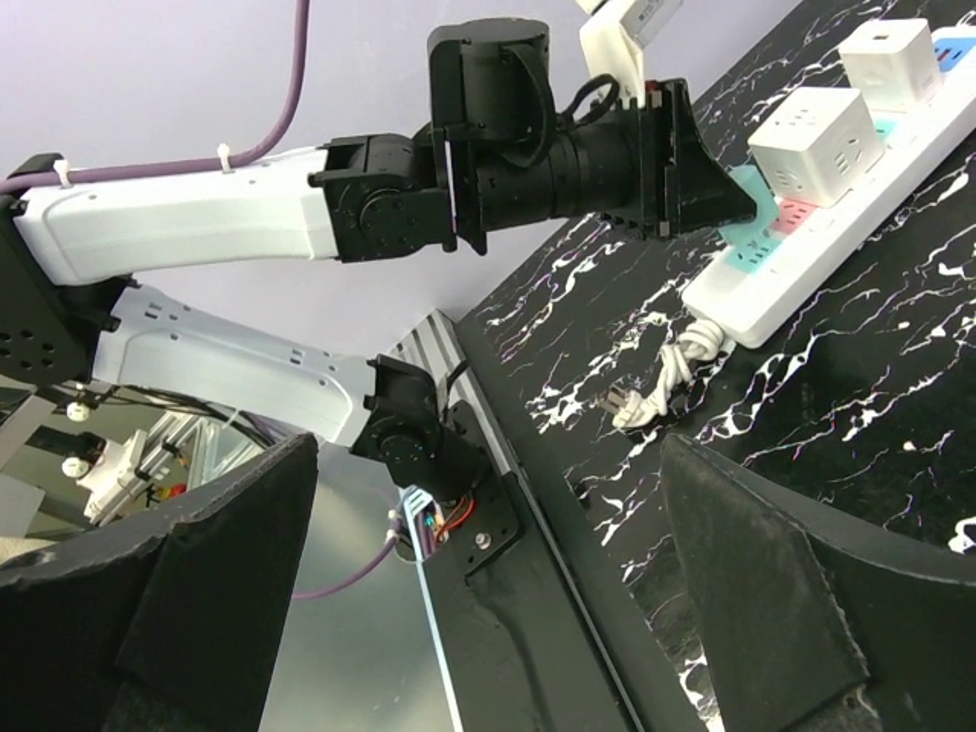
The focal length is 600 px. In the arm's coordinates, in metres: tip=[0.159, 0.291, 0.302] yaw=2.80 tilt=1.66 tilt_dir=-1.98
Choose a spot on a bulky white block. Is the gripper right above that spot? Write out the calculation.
Bulky white block: at (815, 145)
Where the gripper would land: (838, 727)
Offset right in the image ≈ 0.145 m (as if seen from straight overhead; perspective puts the point's pixel left of the landing spot)
Offset up in the image ≈ 0.314 m
Image right, in the arm's axes = (cos(yaw), sin(yaw)) = (cos(2.80), sin(2.80)) = (-0.942, 0.335)
Image up, in the arm's axes = (-sin(yaw), cos(yaw)) = (-0.335, -0.942)
Move = offset right × image right + offset up × image up = 0.145 × (-0.942, 0.335) + 0.314 × (-0.335, -0.942) = (-0.242, -0.247) m
Goal = tip + move = (0.159, 0.291) + (-0.242, -0.247) = (-0.083, 0.044) m
Length of the move = √((-0.242)² + (-0.247)²) = 0.346 m
Lined up (within 0.02 m)? 0.346 ≥ 0.02, so no
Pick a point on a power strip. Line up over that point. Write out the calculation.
Power strip: at (751, 288)
Where the gripper would land: (838, 727)
Offset right in the image ≈ 0.063 m (as if seen from straight overhead; perspective puts the point's pixel left of the landing spot)
Offset up in the image ≈ 0.280 m
Image right, in the arm's axes = (cos(yaw), sin(yaw)) = (cos(2.80), sin(2.80)) = (-0.942, 0.335)
Image up, in the arm's axes = (-sin(yaw), cos(yaw)) = (-0.335, -0.942)
Move = offset right × image right + offset up × image up = 0.063 × (-0.942, 0.335) + 0.280 × (-0.335, -0.942) = (-0.153, -0.243) m
Goal = tip + move = (0.159, 0.291) + (-0.153, -0.243) = (0.006, 0.048) m
Length of the move = √((-0.153)² + (-0.243)²) = 0.287 m
Lined up before moving (within 0.02 m)? 0.287 ≥ 0.02, so no
